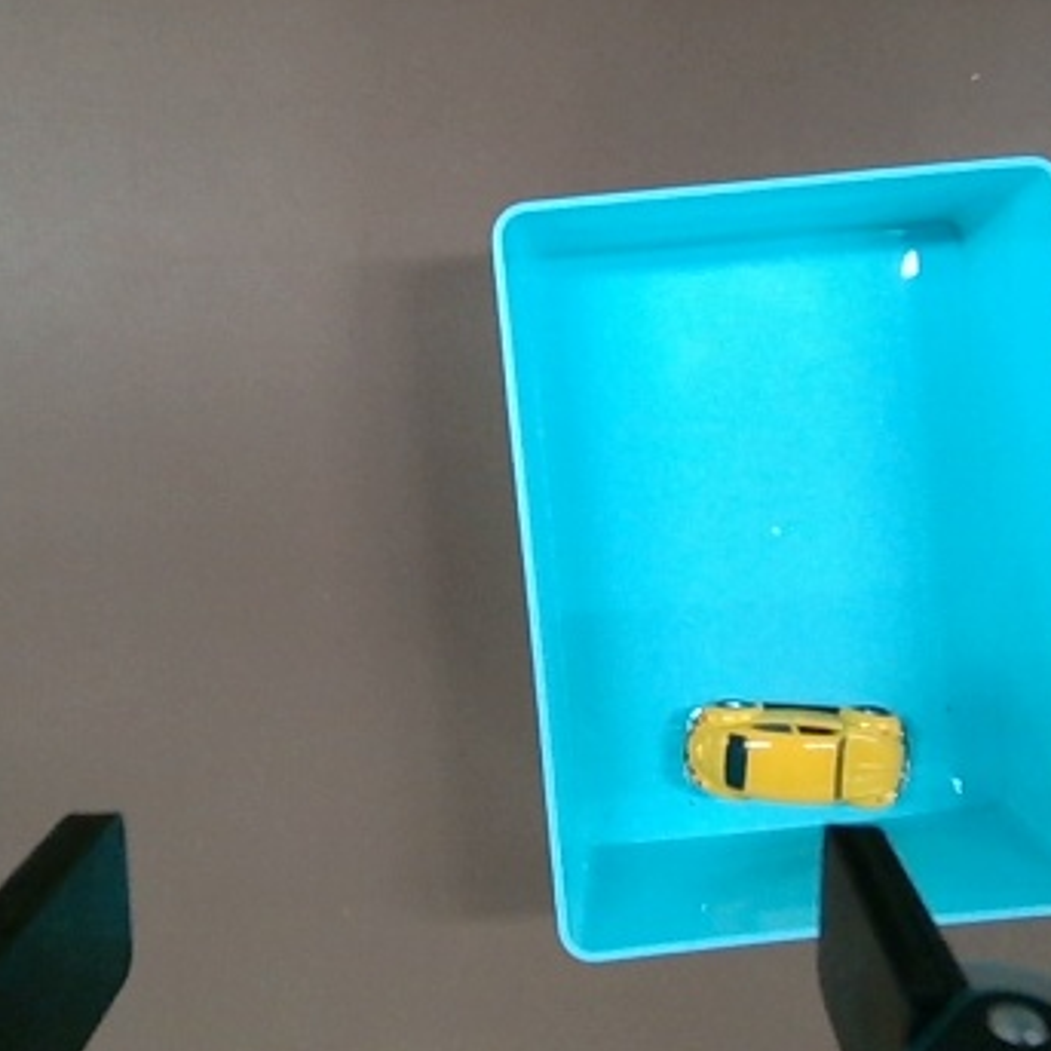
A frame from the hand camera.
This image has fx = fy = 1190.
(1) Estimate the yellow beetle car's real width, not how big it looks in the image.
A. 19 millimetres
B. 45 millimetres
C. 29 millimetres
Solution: B.
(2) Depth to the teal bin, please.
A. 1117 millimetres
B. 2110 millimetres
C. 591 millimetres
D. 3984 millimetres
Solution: C.
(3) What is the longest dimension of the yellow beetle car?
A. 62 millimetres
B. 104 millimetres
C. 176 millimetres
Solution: B.
